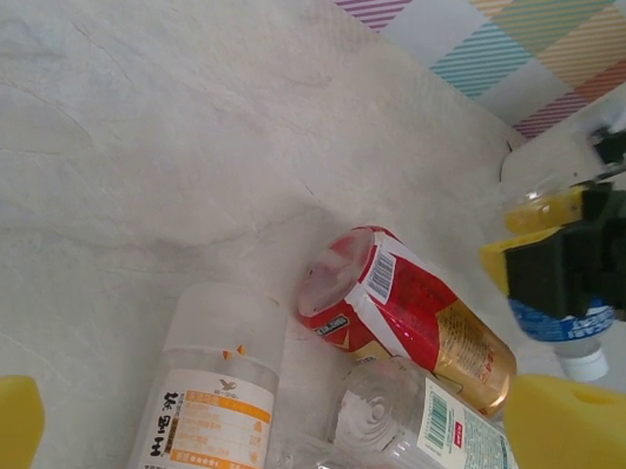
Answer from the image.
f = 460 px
**Question:** Suppose the red-and-gold label @ (407, 306) and the blue-labelled bottle @ (561, 325) swapped spots. In the image, which side of the blue-labelled bottle @ (561, 325) would the red-and-gold label @ (407, 306) then be on: left or right?
**Answer:** Right

**Question:** Quick one: tapping the red-and-gold label @ (407, 306) to move it farther from the blue-labelled bottle @ (561, 325). left or right side, as seen in the image?
**Answer:** Right

